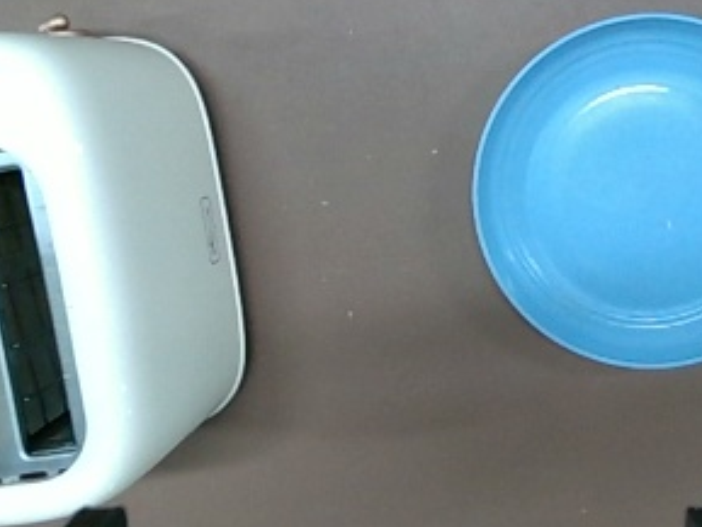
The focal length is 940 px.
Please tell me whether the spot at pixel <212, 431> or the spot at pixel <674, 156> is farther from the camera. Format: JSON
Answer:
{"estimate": "spot at pixel <212, 431>"}
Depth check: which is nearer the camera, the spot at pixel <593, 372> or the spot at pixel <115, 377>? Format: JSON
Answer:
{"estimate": "spot at pixel <115, 377>"}
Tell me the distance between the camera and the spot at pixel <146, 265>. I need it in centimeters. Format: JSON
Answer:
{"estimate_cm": 45.4}
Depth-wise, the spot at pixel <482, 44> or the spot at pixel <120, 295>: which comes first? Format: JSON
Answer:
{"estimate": "spot at pixel <120, 295>"}
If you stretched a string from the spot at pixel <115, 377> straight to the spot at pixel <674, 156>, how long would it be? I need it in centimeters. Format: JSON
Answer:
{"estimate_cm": 31.3}
